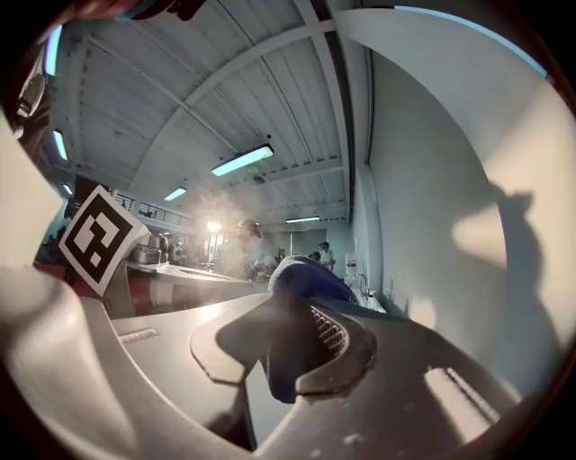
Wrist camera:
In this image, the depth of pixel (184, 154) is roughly 192.4 cm.
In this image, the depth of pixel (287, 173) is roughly 247.4 cm.
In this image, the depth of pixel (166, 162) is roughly 204.6 cm.
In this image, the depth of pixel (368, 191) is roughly 159.3 cm.
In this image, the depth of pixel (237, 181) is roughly 289.0 cm.
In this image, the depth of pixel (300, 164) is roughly 234.4 cm.
